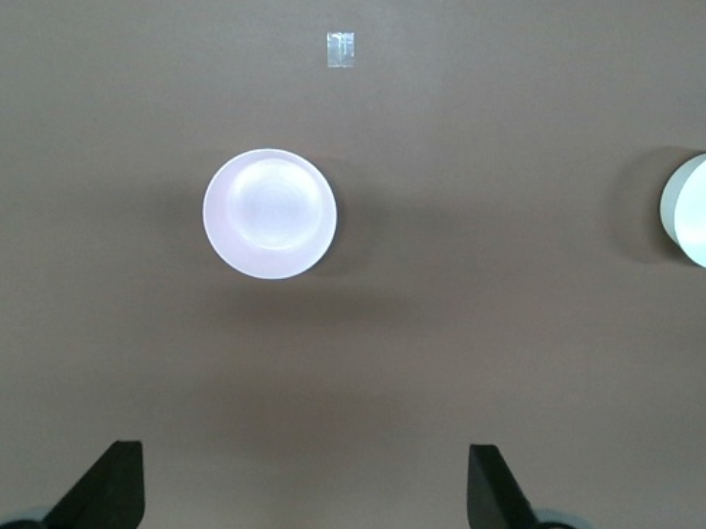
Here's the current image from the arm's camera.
> what is distance of the pink bowl at x=269, y=214 to the camera
53.4 cm.
> Can you tell how far pixel x=282, y=323 is from the camera?
57.4 cm.
> Hey, which is nearer the camera, pixel x=219, y=378 or pixel x=46, y=76?
Pixel x=46, y=76.
> Pick the farther one: pixel x=346, y=20 or pixel x=53, y=350.
Pixel x=53, y=350.
